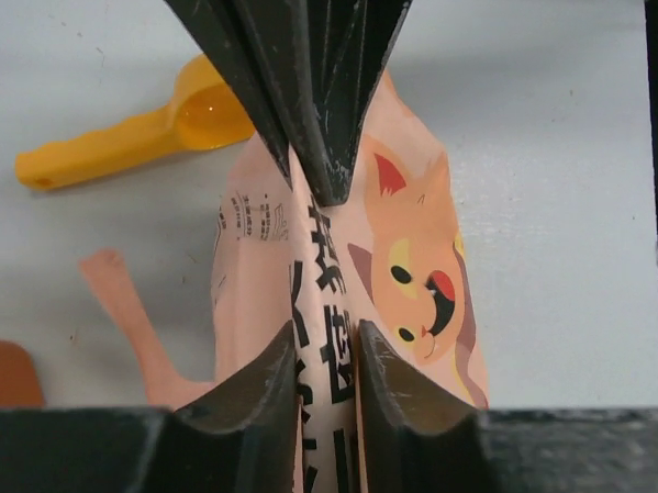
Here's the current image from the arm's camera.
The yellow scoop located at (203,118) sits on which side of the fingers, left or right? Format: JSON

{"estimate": "left"}

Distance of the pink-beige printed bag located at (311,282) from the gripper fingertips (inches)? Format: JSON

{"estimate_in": 1.5}

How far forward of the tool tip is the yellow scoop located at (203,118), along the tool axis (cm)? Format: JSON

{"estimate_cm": 16.4}

